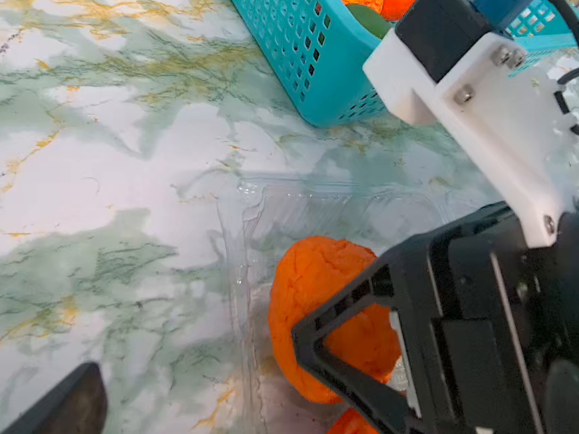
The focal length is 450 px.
What's the z-distance of the spot at (560, 221) from the camera?
[1] 322 mm [2] 210 mm [3] 89 mm [4] 137 mm
[4]
Give me the depth of the spot at (33, 385).
[1] 199 mm [2] 420 mm
[1]
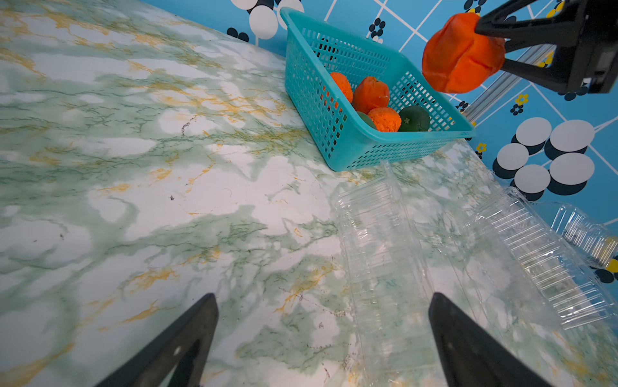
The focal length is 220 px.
What's the z-distance of the spot at (449, 373) from the camera?
[1] 81 mm [2] 37 mm [3] 17 mm
[1]
Give me the depth of the spot at (196, 115).
[1] 275 mm [2] 542 mm [3] 1068 mm [4] 140 mm
[1]
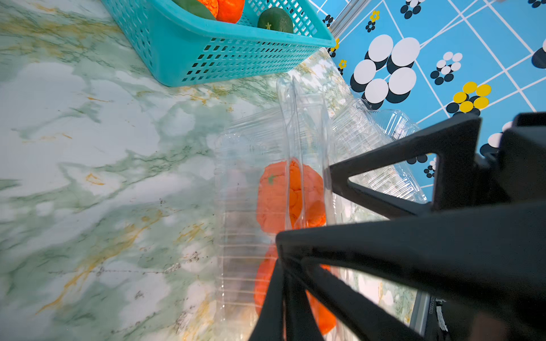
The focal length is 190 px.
What's the z-distance of the spot at (419, 149) from the camera?
[1] 196 mm [2] 100 mm
[2]
Give me the depth of the spot at (74, 148).
[1] 86 mm [2] 147 mm
[2]
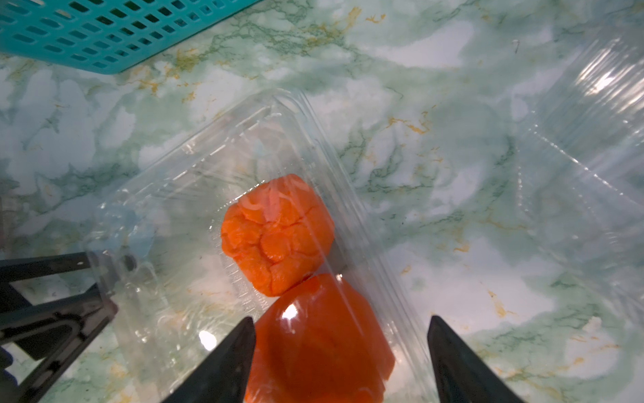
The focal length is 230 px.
What's the z-distance of the spot at (537, 116) from the camera?
[1] 143 mm [2] 207 mm
[1]
Give me the depth of the spot at (534, 38).
[1] 146 mm [2] 74 mm [3] 285 mm
[1]
